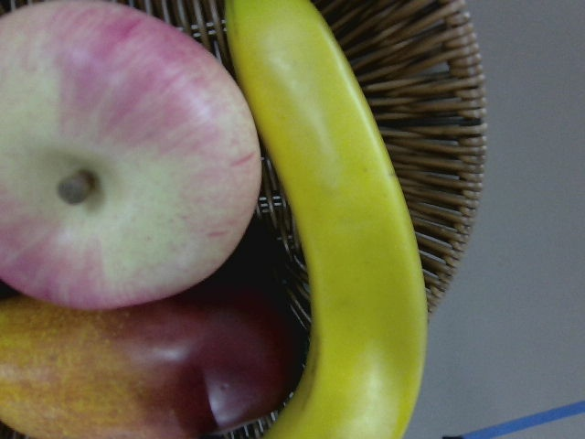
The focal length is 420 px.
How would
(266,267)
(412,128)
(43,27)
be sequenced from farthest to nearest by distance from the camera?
(266,267) > (412,128) > (43,27)

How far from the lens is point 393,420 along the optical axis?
0.421ft

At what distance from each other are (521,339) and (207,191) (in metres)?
0.213

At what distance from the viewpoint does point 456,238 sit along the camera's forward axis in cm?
14.7

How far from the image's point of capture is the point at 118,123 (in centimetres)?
9.3

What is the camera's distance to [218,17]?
145 mm

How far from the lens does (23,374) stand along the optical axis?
0.431 feet

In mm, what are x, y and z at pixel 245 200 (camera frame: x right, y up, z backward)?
(-12, 4, -109)

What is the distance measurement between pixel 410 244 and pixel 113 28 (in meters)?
0.094

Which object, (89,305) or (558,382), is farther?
(558,382)

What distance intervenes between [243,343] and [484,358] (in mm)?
164

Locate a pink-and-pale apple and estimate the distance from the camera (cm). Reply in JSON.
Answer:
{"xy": [119, 156], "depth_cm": 9.6}

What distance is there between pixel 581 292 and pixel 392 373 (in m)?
0.163

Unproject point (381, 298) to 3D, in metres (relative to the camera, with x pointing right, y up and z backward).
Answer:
(0.026, -0.024, -0.123)

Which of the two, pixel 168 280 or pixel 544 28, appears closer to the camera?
pixel 168 280

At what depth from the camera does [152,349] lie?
0.130 m

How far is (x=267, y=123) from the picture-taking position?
119 mm

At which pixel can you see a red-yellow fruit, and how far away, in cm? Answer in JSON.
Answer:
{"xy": [110, 365], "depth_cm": 12.9}

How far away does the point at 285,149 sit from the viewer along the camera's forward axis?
0.390ft
